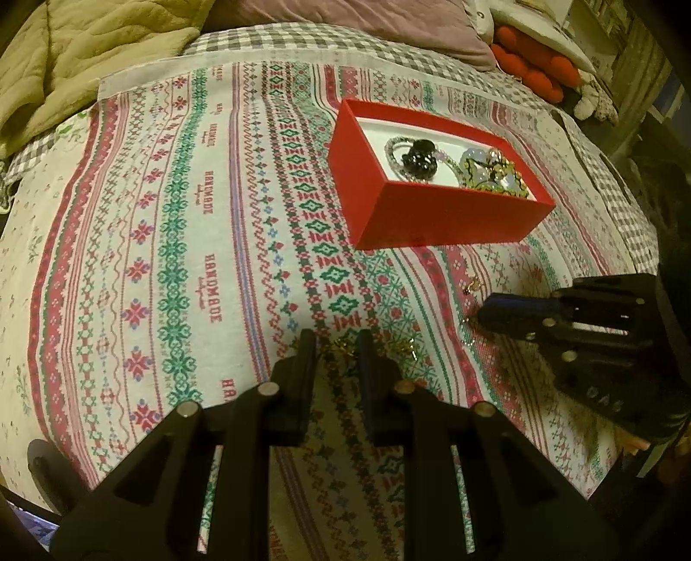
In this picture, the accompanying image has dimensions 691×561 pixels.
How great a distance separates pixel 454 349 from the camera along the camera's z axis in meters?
0.146

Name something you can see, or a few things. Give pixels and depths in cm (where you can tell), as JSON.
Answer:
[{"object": "bed", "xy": [52, 86]}, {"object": "small gold earring", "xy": [340, 345], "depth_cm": 13.3}]

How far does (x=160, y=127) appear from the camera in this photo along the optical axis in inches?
8.10

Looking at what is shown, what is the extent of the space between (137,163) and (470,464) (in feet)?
0.937

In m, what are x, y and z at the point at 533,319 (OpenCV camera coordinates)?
(0.107, 0.026, 0.112)

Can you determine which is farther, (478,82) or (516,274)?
(478,82)

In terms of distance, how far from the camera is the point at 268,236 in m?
0.153

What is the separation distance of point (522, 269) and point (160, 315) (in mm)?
270

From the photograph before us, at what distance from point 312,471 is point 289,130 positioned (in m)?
0.245

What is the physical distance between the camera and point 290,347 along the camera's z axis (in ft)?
0.420

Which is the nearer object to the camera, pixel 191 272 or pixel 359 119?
pixel 191 272

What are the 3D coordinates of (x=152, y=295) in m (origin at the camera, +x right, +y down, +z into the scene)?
(-0.103, 0.013, 0.124)

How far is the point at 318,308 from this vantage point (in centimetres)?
13.9

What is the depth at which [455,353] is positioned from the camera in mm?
145

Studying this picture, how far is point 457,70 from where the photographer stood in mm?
363

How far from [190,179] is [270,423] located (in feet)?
0.557

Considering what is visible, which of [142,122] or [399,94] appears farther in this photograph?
[399,94]

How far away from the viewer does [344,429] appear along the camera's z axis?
11.3 centimetres
